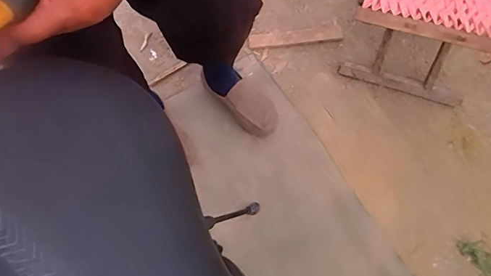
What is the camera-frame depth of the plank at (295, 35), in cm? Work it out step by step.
Edge pixels: (247, 42), (342, 31)
Actual size parallel to the image plane ≈ 26.2 cm
Size in the image = sqrt((342 - 247)^2 + (42 - 31)^2) = 96 px
Focal length ≈ 410 px
Distance = focal length * actual size / size in the image = 410 * 26.2 / 96 = 111.9 cm
